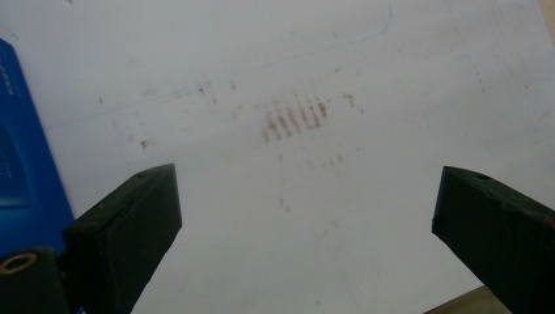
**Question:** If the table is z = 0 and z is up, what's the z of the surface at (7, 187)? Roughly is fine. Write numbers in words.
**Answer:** seven centimetres

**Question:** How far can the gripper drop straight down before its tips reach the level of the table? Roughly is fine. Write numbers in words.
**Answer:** seventeen centimetres

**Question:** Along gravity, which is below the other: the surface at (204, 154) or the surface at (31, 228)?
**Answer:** the surface at (204, 154)

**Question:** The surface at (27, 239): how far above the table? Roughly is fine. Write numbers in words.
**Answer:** six centimetres

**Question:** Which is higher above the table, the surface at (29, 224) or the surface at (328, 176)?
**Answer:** the surface at (29, 224)

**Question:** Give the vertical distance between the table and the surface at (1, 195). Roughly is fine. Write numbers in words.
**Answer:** seven centimetres

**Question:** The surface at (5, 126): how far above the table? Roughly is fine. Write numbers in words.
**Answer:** five centimetres

